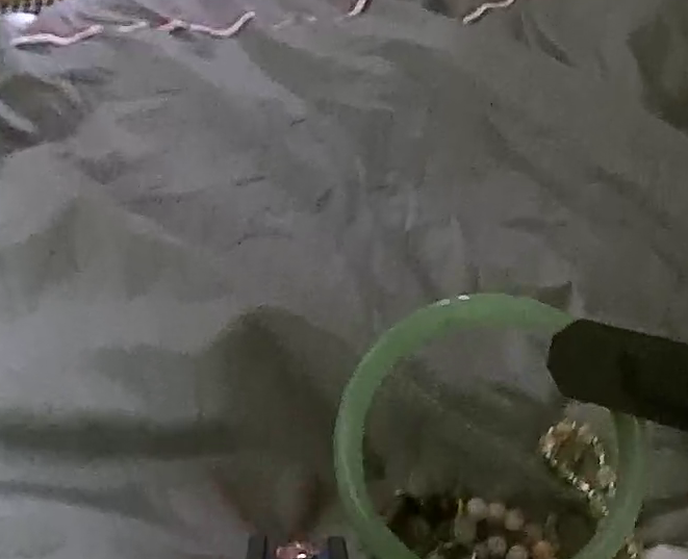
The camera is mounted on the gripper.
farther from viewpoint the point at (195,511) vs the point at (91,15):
the point at (91,15)
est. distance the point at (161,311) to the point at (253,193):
0.121 meters
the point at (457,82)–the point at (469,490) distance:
0.343 meters
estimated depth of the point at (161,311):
0.216 meters
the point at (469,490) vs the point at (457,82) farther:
the point at (457,82)
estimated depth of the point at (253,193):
0.322 meters
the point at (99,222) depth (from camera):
0.248 meters
